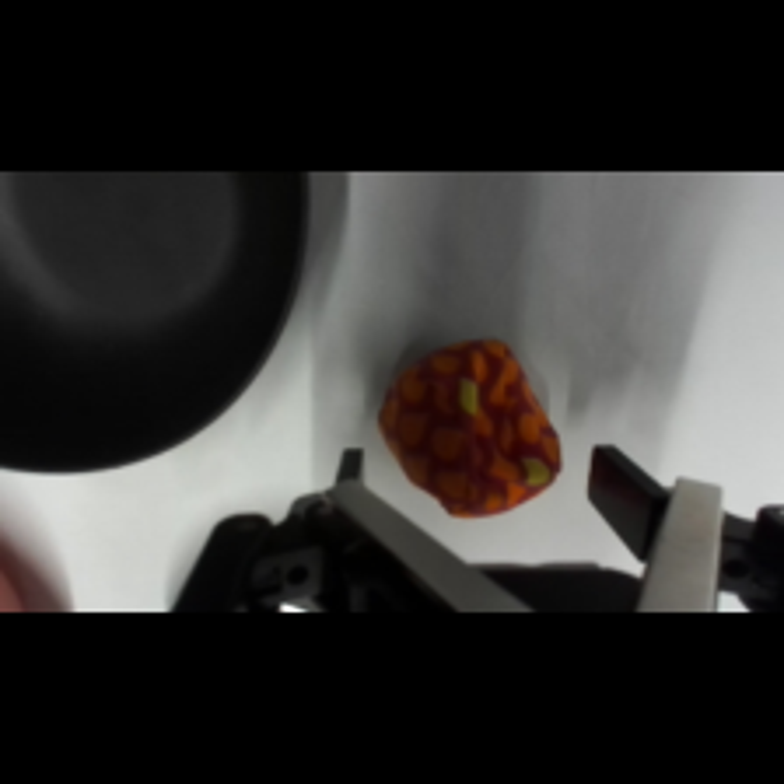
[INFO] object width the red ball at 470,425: 52 millimeters
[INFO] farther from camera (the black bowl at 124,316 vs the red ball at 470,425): The black bowl
